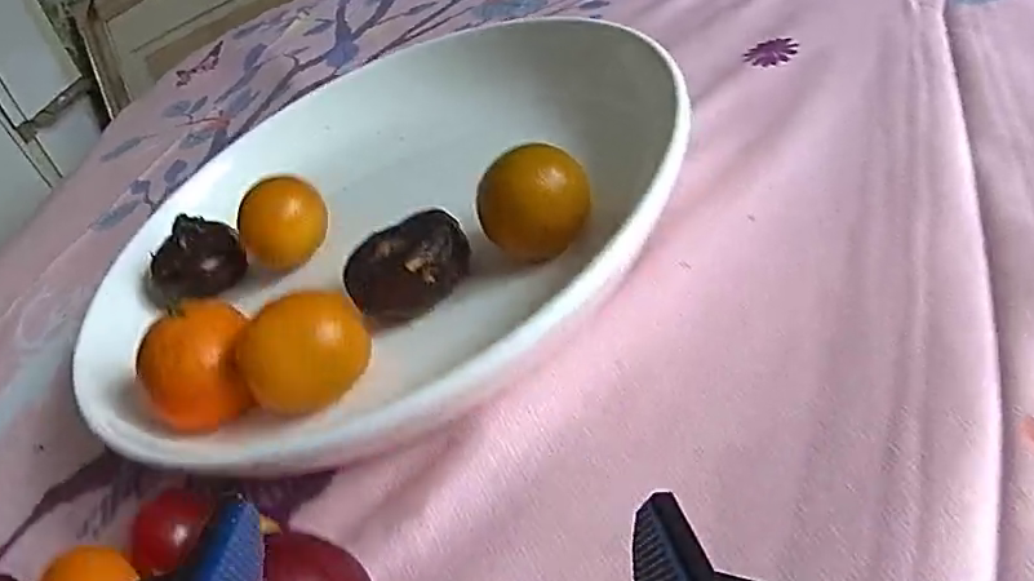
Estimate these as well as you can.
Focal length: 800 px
[INFO] breadth of the yellow round fruit at (535, 190): 3.7 cm
[INFO] distance from camera to the red tomato at (169, 522): 21.7 cm
[INFO] lens-to-yellow round fruit at (535, 190) distance: 24.2 cm
